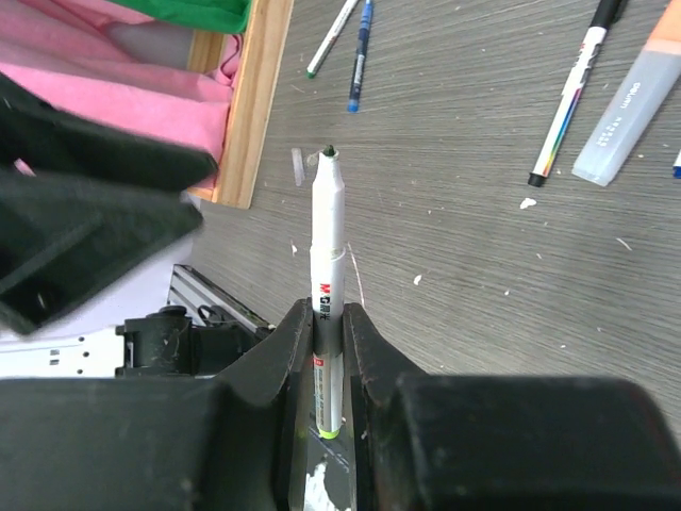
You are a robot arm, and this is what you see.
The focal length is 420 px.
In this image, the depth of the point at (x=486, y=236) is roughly 12.0 in.
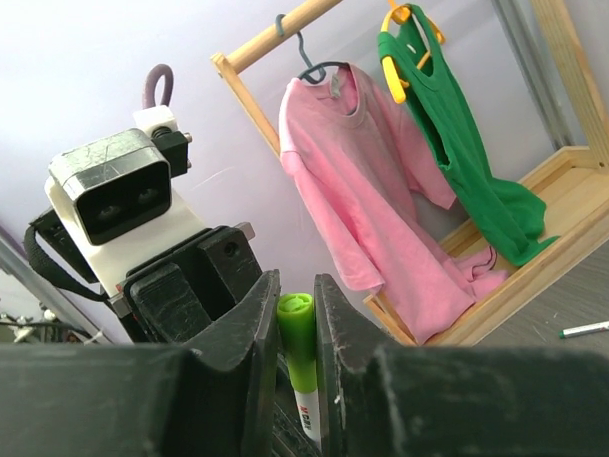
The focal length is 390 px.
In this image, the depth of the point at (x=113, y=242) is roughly 7.1 in.
